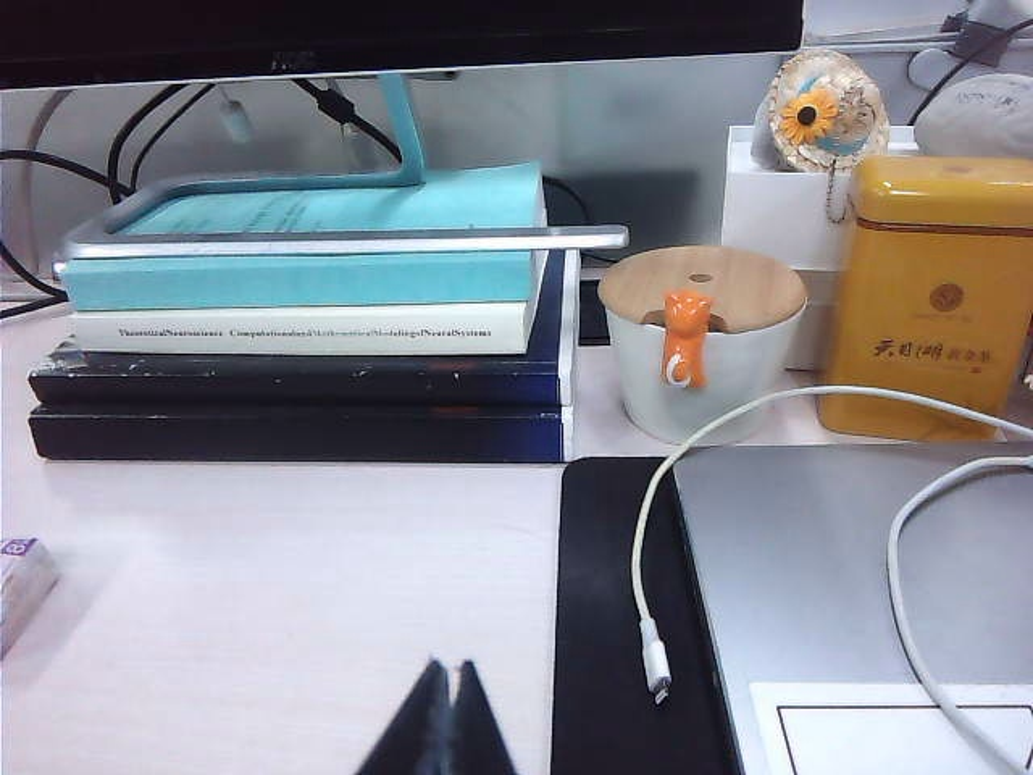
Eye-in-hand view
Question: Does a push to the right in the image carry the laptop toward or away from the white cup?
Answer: away from

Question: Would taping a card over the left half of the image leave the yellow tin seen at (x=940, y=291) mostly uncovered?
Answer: yes

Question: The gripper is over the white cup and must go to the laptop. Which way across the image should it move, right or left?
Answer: right

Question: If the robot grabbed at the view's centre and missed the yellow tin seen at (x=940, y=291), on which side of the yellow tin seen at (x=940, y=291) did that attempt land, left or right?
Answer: left

